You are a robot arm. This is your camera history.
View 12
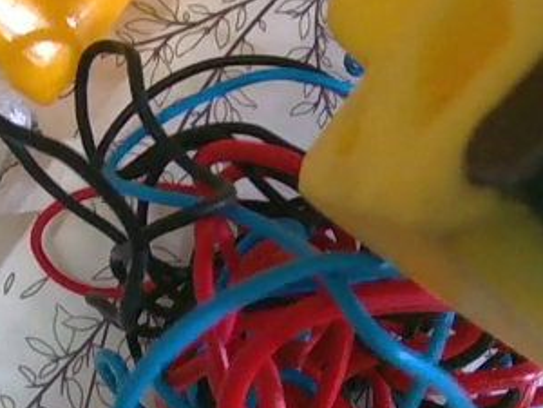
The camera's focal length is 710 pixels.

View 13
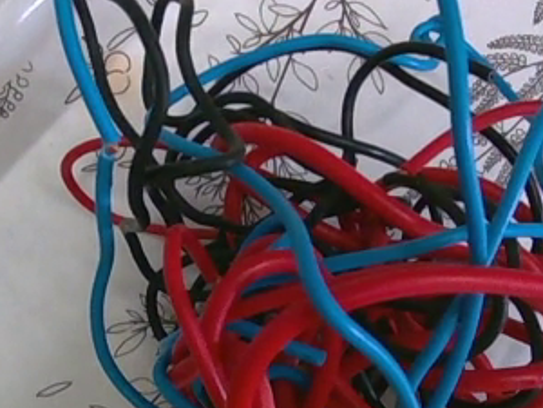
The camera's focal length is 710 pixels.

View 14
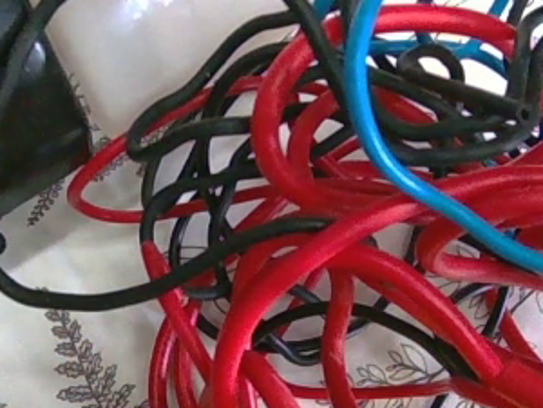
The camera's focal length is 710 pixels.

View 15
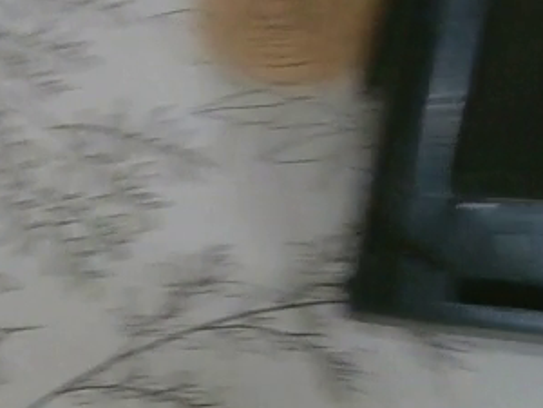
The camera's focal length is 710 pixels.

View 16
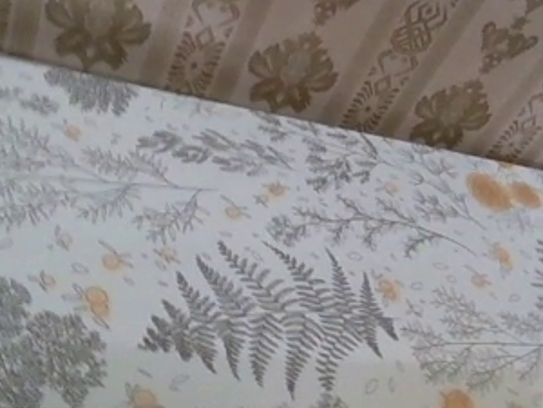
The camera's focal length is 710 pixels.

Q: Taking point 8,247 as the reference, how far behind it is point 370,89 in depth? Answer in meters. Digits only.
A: 0.187
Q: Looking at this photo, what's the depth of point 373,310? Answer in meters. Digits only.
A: 0.424
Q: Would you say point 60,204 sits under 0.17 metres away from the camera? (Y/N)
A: N
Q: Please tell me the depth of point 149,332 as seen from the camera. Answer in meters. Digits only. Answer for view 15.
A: 0.137
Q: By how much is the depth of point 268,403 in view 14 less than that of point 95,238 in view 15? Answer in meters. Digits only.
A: 0.064
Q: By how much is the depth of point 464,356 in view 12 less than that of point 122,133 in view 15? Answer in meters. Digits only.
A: 0.051
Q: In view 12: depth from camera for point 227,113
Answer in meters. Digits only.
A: 0.137
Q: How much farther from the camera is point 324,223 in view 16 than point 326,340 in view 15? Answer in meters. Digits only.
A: 0.322
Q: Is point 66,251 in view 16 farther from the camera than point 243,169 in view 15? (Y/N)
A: Y
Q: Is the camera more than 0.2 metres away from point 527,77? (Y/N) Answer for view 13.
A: N
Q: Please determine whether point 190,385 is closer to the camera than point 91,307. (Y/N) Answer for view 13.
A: Y
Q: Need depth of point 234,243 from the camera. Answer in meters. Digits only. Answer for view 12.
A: 0.094
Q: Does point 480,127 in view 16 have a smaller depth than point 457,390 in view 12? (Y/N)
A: N
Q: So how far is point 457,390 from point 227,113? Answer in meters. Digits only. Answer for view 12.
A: 0.070
